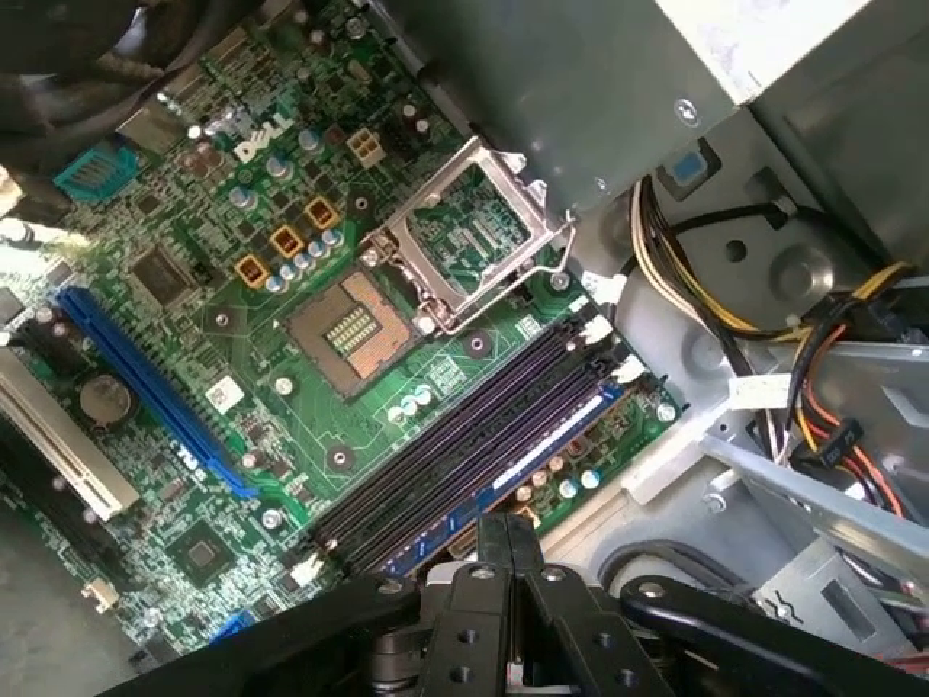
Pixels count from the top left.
**If you stood behind the camera looking the way it points, which hand would be on the side of the green motherboard seen at column 221, row 257: right or left?**
Left.

**Suppose the image is mirrored across its vertical midline. Is the green motherboard seen at column 221, row 257 then right or left of centre?**
Right.

